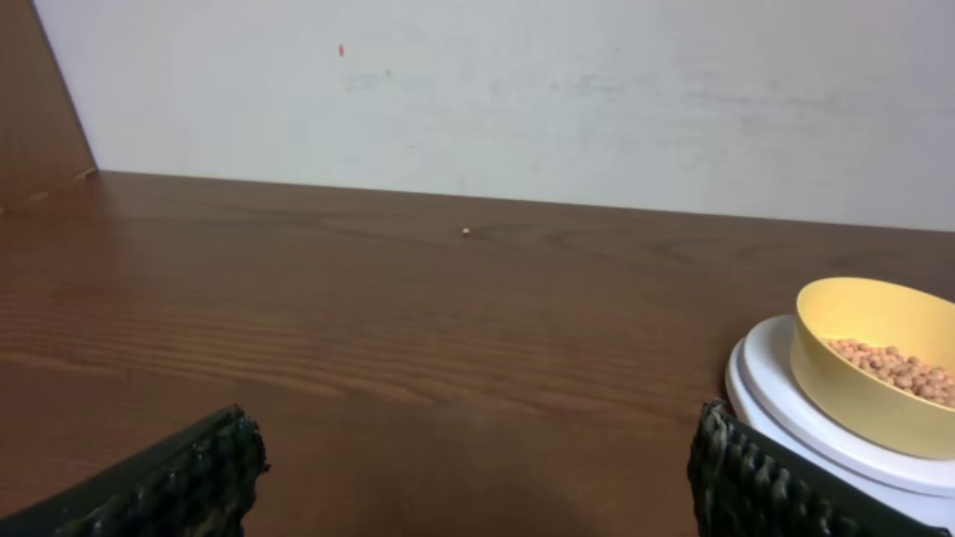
- end effector to the scale seen at (910, 482) axial: 102 millimetres
- the bowl seen at (876, 312) forward offset from the fingertips along the gripper's axis: 198 millimetres
- offset from gripper axis to the scale seen at (910, 482): Right 219 millimetres / down 133 millimetres
- the bowl seen at (876, 312) left-right relation to gripper: Right
